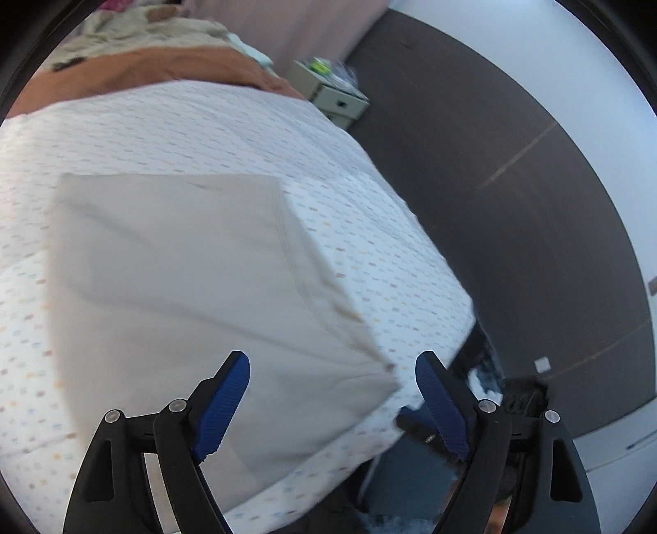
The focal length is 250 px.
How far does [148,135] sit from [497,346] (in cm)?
176.0

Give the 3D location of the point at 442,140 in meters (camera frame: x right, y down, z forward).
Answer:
(0.626, -0.805, 1.133)

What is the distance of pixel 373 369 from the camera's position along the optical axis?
31.1 centimetres

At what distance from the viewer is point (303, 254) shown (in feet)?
1.160

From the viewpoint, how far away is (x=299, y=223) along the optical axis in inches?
14.87

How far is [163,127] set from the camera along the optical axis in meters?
0.332

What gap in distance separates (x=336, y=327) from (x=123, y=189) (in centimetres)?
35.7

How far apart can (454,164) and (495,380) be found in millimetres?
1404

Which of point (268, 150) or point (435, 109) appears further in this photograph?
point (435, 109)

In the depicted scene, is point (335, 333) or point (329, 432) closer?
point (329, 432)

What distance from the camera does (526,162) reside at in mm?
863

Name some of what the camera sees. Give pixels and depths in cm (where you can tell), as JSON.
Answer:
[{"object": "orange blanket", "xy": [144, 74]}, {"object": "pale nightstand", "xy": [333, 99], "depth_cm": 118.6}, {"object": "flower-print bed sheet", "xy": [370, 247], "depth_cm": 45.1}, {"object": "folded beige garment", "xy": [185, 279], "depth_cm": 24.3}]

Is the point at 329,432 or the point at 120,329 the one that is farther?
the point at 329,432

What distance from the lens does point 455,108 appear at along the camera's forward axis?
1.007 metres

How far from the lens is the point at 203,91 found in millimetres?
435

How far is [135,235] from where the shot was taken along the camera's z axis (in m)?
0.232

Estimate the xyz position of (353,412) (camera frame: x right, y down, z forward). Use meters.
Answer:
(0.027, 0.147, 0.267)
